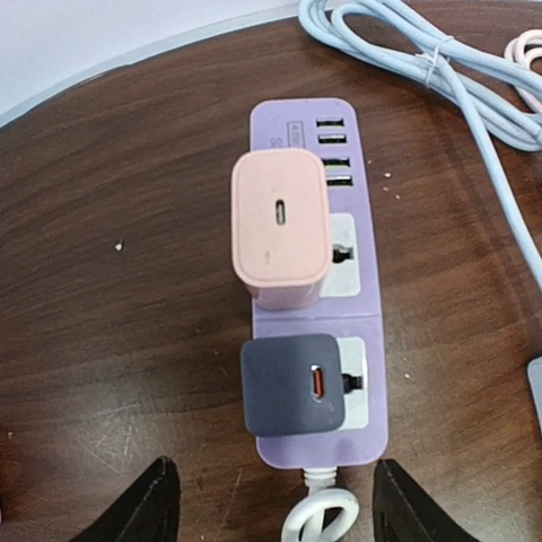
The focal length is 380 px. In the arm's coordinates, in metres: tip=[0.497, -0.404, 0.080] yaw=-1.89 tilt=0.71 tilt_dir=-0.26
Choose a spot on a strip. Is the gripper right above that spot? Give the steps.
Strip: at (290, 124)
Going straight down, the gripper lands at: (280, 457)
Offset right in the image ≈ 0.005 m
Offset up in the image ≈ 0.138 m
Image right, in the arm's axes = (cos(yaw), sin(yaw)) = (cos(-1.89), sin(-1.89)) = (-0.314, -0.949)
Image up, in the arm's axes = (-sin(yaw), cos(yaw)) = (0.949, -0.314)
Move = offset right × image right + offset up × image up = 0.005 × (-0.314, -0.949) + 0.138 × (0.949, -0.314) = (0.129, -0.048) m
New position = tip + move = (0.497, -0.404) + (0.129, -0.048) = (0.626, -0.452) m
Distance to move = √(0.129² + (-0.048)²) = 0.138 m
Lined up (within 0.02 m)? 0.138 ≥ 0.02, so no
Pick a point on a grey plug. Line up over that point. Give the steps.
Grey plug: at (290, 386)
Going straight down, the gripper lands at: (280, 457)
Offset right in the image ≈ 0.004 m
Offset up in the image ≈ 0.026 m
Image right, in the arm's axes = (cos(yaw), sin(yaw)) = (cos(-1.89), sin(-1.89)) = (-0.314, -0.949)
Image up, in the arm's axes = (-sin(yaw), cos(yaw)) = (0.949, -0.314)
Move = offset right × image right + offset up × image up = 0.004 × (-0.314, -0.949) + 0.026 × (0.949, -0.314) = (0.023, -0.012) m
New position = tip + move = (0.497, -0.404) + (0.023, -0.012) = (0.520, -0.416) m
Distance to move = √(0.023² + (-0.012)²) = 0.026 m
Already lined up (within 0.02 m)? 0.026 ≥ 0.02, so no
